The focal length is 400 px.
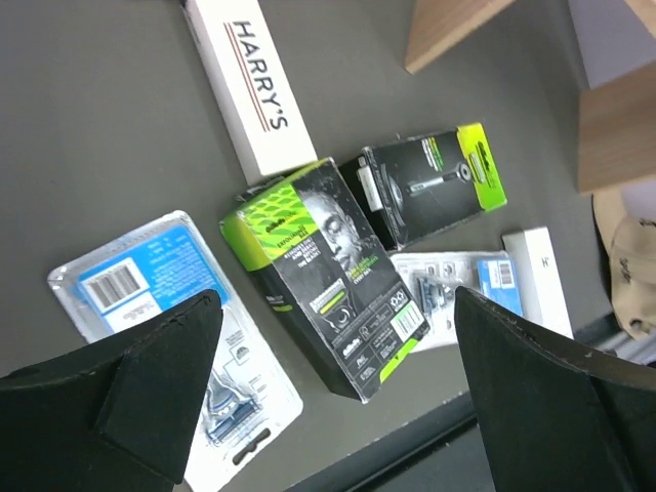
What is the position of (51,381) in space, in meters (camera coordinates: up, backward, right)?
(-0.023, -0.067, -0.047)

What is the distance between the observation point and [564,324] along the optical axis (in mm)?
514

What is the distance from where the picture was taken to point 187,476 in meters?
0.289

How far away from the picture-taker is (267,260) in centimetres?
29.8

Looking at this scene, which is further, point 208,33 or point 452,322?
point 452,322

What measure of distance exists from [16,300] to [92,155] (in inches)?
4.40

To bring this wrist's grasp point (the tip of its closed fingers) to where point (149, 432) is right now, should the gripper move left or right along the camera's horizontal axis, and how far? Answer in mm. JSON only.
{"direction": "left", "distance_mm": 45}

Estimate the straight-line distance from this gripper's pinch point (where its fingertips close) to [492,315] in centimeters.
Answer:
5.7

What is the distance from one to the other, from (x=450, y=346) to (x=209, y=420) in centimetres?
27.3

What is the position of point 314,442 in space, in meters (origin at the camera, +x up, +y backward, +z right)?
(-0.171, -0.349, -0.017)

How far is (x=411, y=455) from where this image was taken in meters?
0.409

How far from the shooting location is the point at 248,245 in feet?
0.996

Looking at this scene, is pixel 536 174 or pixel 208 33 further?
pixel 536 174

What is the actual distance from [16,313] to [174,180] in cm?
13.8

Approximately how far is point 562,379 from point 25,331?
0.304m

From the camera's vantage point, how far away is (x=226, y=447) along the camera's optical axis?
30.6 cm

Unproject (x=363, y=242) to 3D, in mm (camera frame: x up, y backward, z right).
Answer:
(4, -343, 26)

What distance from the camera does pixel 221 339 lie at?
316mm

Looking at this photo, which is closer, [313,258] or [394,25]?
[313,258]

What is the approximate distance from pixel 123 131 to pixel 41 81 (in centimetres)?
6.0

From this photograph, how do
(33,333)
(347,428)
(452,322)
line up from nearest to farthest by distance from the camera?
(33,333), (347,428), (452,322)

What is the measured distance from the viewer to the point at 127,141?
1.001ft

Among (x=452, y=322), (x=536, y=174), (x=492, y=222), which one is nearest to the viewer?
(x=452, y=322)

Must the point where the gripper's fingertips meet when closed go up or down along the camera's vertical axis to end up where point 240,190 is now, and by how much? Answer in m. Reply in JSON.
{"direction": "up", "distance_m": 0.068}

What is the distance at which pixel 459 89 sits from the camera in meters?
0.532

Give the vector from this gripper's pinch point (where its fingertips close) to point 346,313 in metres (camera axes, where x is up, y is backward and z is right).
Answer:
(-0.035, -0.175, 0.010)

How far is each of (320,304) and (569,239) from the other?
1.610 feet
